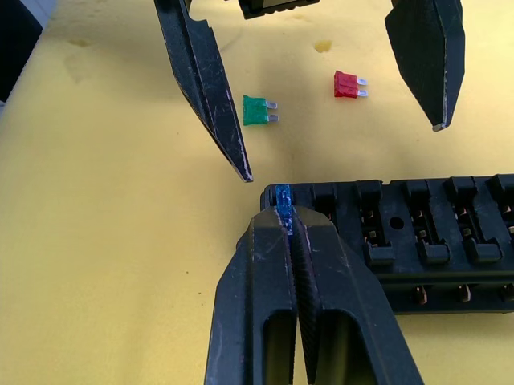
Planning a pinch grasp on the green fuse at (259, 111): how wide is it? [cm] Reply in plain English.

The width across the green fuse at (259, 111) works out to 1.9 centimetres.

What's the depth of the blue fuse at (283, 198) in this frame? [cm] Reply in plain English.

In this image, the depth of the blue fuse at (283, 198) is roughly 10.7 centimetres.

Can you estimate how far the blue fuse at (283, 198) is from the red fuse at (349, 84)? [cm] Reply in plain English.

The distance separating the red fuse at (349, 84) and the blue fuse at (283, 198) is roughly 10.9 centimetres.

